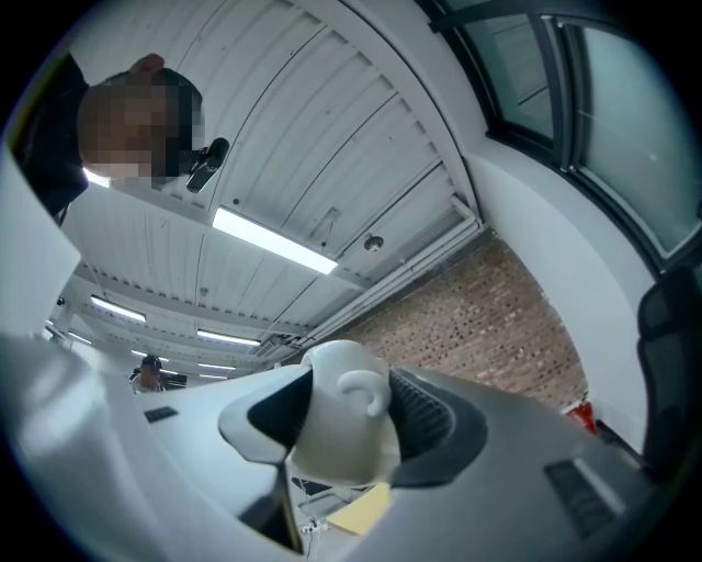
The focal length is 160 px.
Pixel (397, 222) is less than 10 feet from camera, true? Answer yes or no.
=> Yes
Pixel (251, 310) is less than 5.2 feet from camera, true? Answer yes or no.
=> No
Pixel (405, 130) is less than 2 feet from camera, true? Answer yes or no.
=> No
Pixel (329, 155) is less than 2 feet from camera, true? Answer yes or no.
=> No
